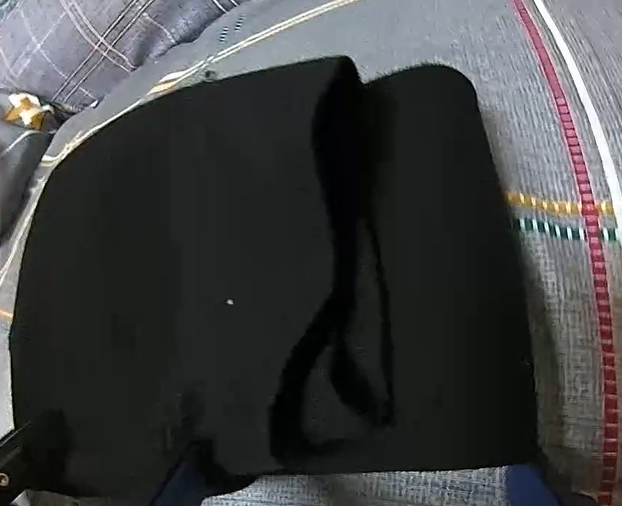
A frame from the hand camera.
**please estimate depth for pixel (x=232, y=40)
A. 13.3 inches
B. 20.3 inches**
A.

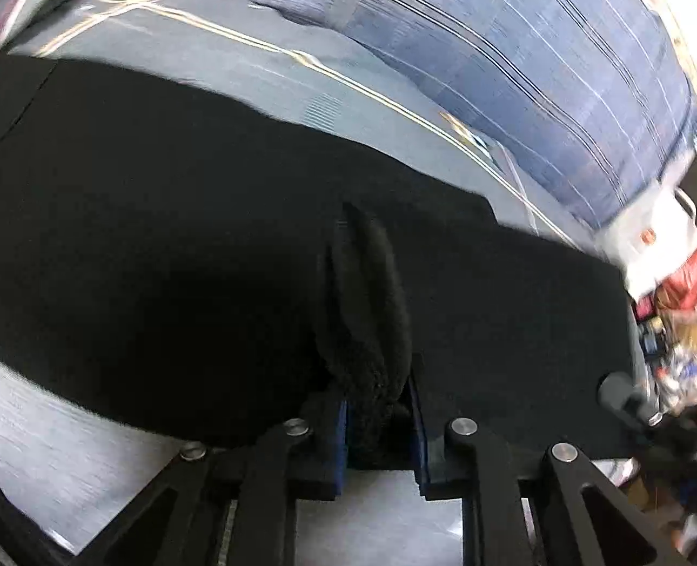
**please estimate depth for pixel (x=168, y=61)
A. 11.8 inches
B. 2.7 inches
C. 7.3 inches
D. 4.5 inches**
C.

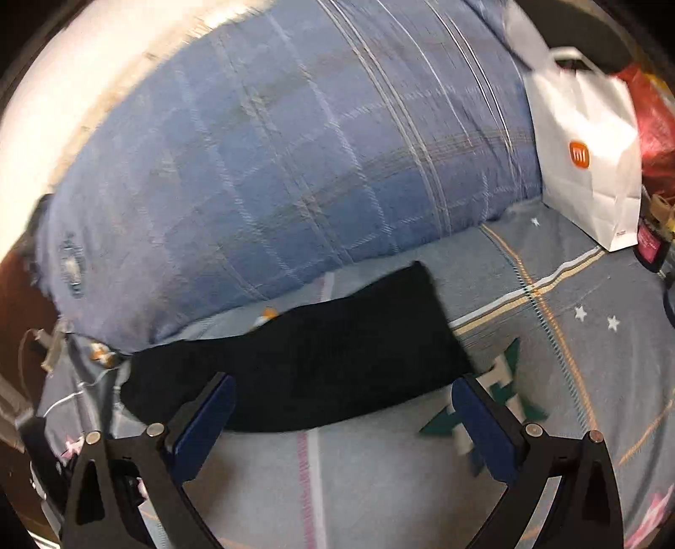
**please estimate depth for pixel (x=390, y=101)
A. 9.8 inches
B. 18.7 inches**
A.

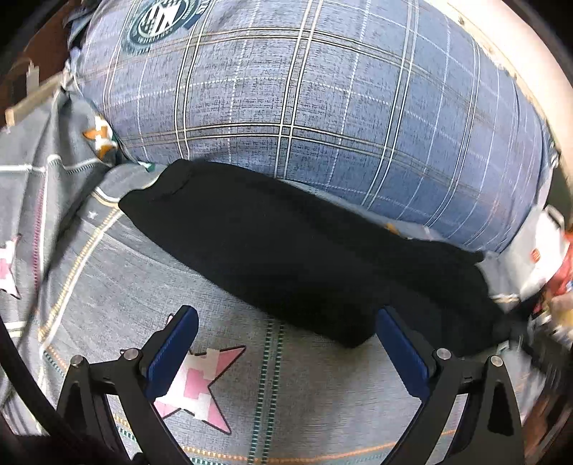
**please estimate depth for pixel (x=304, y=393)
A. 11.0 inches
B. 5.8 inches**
B.

